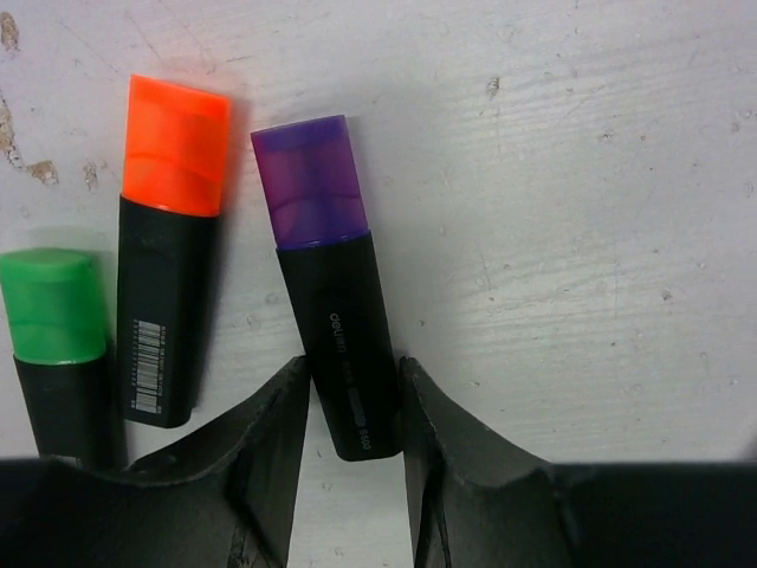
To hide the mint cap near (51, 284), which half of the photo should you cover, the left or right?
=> left
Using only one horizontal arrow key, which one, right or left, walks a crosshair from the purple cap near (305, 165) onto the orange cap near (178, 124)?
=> left
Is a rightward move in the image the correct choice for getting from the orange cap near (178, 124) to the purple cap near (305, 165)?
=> yes
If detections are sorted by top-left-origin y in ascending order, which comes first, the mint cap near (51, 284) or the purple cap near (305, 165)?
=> the purple cap
